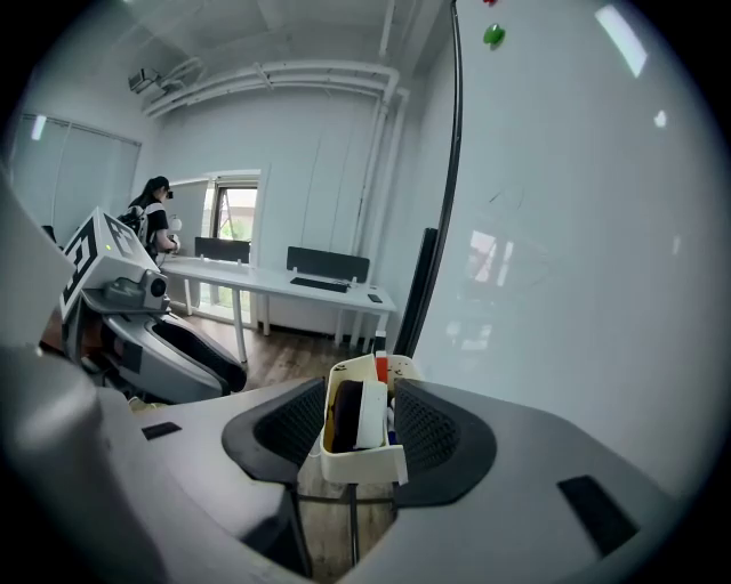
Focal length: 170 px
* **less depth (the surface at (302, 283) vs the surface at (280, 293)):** The surface at (280, 293).
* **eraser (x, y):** (345, 414)
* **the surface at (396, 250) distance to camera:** 1.74 meters.
